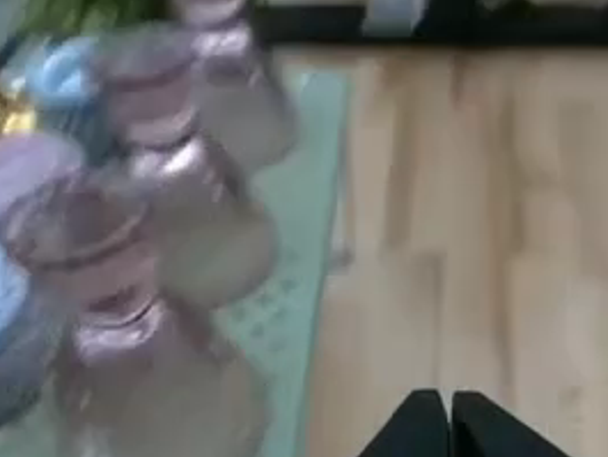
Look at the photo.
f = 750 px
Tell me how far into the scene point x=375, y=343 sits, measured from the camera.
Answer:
442 mm
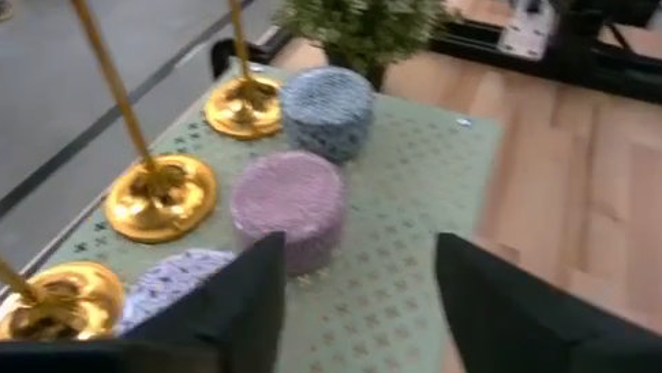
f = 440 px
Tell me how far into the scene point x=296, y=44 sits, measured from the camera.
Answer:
635 mm
